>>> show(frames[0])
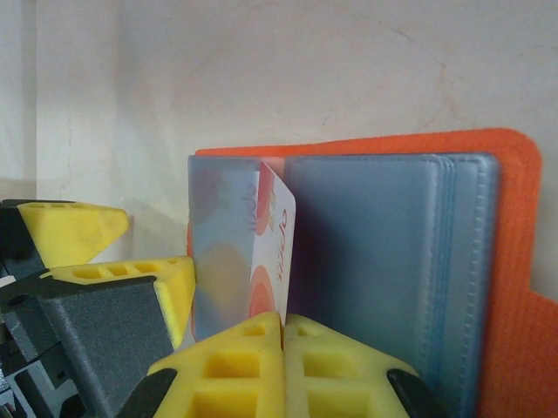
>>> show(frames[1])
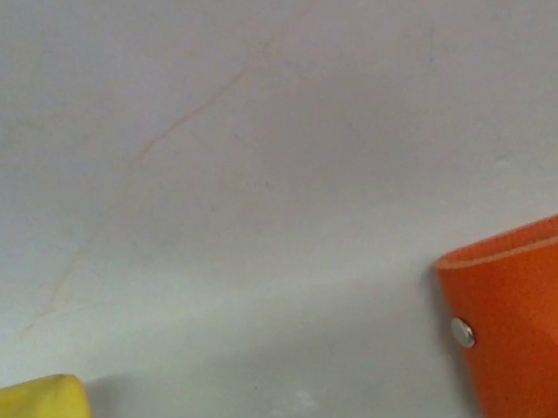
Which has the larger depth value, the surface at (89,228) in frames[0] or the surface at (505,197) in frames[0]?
The surface at (89,228) in frames[0].
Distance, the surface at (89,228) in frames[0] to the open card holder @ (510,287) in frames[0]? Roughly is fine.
Roughly 23cm.
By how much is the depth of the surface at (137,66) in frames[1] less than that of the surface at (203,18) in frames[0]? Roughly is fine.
7cm.
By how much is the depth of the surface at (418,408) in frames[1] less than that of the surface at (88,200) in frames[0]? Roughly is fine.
22cm.
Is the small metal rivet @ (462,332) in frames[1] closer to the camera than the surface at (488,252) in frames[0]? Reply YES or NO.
NO.
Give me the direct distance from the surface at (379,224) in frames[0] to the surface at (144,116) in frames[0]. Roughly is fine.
Roughly 19cm.
